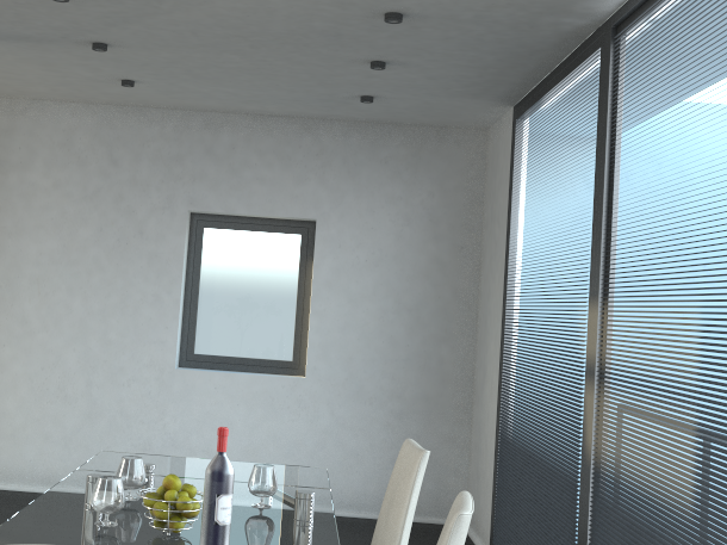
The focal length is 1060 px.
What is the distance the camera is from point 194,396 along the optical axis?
23.8 feet

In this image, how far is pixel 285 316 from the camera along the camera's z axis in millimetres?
7512

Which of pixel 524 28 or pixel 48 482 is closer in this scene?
pixel 524 28

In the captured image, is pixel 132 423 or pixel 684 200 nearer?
pixel 684 200

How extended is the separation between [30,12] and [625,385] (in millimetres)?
3168

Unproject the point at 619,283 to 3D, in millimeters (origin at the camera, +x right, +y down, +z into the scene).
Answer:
(972, 38, 4141)

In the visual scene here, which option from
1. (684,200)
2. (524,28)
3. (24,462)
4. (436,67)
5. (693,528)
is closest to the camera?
(693,528)

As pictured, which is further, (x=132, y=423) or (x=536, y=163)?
(x=132, y=423)

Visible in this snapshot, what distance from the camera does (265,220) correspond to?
296 inches

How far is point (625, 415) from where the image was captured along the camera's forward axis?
4034 millimetres

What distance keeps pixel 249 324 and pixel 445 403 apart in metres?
1.46

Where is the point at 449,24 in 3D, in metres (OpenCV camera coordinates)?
(0.39, -1.12, 4.75)

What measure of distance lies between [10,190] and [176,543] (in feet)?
16.3

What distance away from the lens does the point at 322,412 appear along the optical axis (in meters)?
7.29

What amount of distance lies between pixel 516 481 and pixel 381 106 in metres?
2.48

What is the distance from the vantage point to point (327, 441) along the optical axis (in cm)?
729

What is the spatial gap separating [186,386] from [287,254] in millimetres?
1172

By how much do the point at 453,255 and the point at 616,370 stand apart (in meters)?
3.31

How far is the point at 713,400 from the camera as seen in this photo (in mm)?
3266

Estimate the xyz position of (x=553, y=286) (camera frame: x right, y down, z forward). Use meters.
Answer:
(0.92, 0.07, 5.24)

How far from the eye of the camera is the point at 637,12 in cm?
422

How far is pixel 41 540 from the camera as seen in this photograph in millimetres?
2737

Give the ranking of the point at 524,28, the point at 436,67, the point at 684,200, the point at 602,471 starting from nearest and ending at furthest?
the point at 684,200 → the point at 602,471 → the point at 524,28 → the point at 436,67
